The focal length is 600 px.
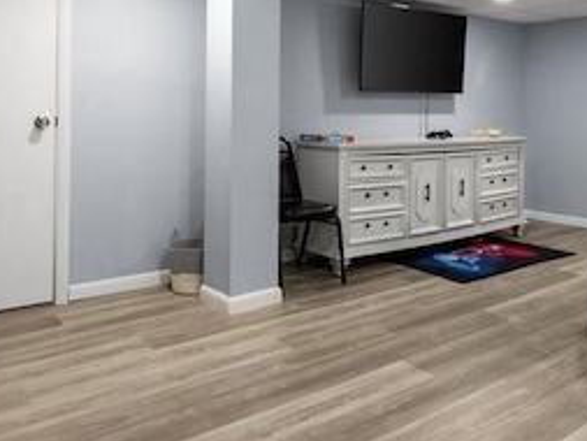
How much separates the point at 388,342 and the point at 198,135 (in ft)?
6.39

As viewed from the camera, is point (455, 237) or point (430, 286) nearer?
point (430, 286)

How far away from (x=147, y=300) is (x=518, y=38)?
4.71 meters

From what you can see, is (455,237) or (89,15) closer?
(89,15)

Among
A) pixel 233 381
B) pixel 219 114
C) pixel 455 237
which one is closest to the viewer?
pixel 233 381

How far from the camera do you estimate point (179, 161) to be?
13.5ft

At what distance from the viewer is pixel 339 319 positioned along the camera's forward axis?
3430 millimetres

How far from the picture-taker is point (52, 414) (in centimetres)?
254

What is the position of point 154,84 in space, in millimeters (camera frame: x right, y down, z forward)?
(-871, -900, 3916)

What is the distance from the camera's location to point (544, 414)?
2.30 meters

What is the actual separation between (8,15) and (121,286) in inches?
68.1

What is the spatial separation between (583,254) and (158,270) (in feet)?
10.7

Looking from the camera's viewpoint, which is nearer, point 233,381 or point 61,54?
point 233,381

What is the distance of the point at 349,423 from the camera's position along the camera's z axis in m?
2.32

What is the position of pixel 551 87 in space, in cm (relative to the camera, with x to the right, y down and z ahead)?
(278, -143, 595)

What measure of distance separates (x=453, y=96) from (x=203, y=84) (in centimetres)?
269

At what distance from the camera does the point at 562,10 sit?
5.18 metres

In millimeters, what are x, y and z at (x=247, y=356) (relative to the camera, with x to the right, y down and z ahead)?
(-186, 600, 2986)

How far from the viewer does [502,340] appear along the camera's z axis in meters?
3.02

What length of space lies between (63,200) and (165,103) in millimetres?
842

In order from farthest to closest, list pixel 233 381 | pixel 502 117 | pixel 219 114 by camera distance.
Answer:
pixel 502 117 → pixel 219 114 → pixel 233 381

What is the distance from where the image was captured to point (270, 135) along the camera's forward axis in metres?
3.59

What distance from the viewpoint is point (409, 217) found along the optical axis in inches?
179
